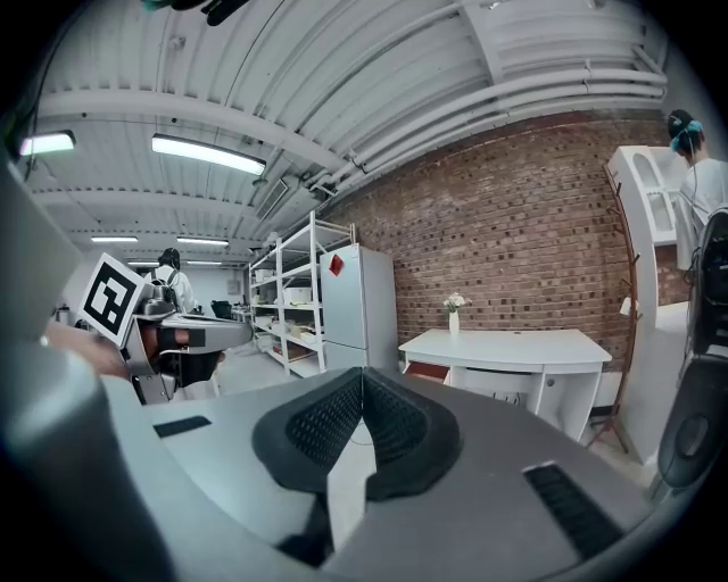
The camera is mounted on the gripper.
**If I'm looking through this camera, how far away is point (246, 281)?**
I'd estimate 210.5 in.

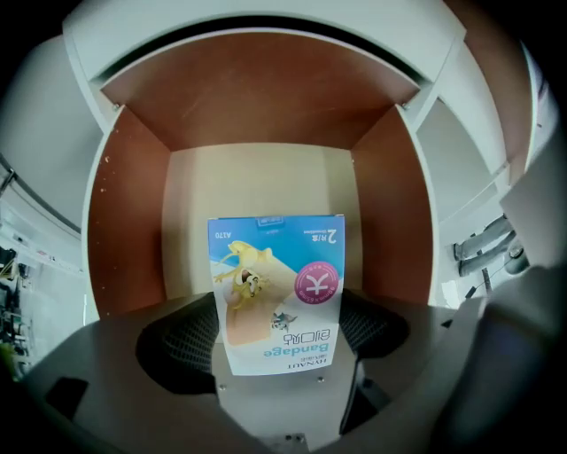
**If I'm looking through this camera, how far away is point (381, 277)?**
I'd estimate 5.2 in.

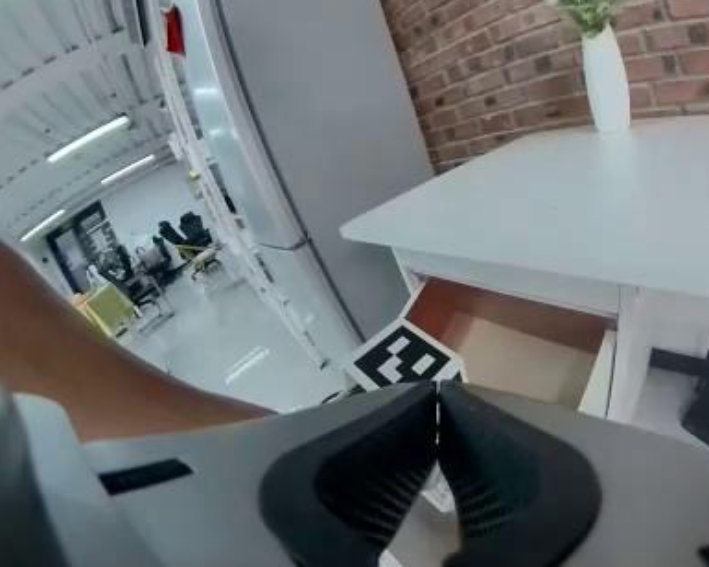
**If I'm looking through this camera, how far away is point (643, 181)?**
I'd estimate 5.9 in.

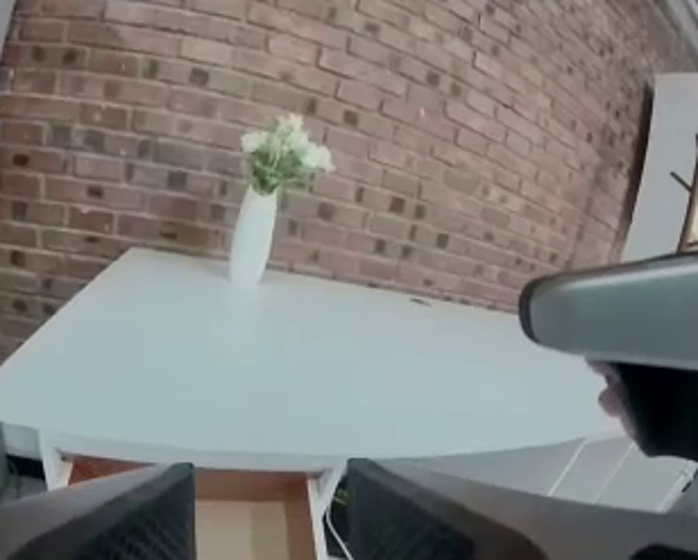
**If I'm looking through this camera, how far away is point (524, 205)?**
I'd estimate 43.3 in.

